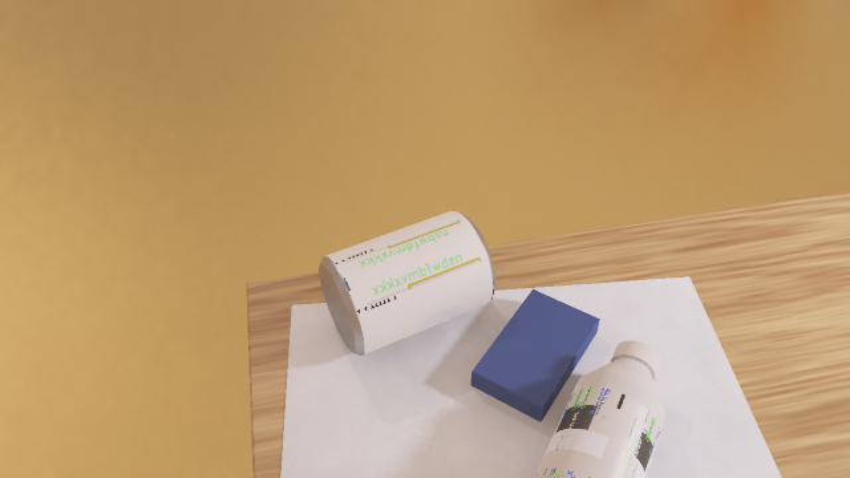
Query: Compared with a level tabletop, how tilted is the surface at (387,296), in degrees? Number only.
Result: 48
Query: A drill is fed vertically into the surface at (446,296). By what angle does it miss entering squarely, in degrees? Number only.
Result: 73
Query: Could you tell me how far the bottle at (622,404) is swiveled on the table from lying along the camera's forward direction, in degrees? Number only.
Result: 29
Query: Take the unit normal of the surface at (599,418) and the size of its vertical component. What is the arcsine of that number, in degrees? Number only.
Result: 79
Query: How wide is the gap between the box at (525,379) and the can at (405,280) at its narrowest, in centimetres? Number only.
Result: 2
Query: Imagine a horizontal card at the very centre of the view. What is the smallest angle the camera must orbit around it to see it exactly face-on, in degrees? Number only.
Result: 46
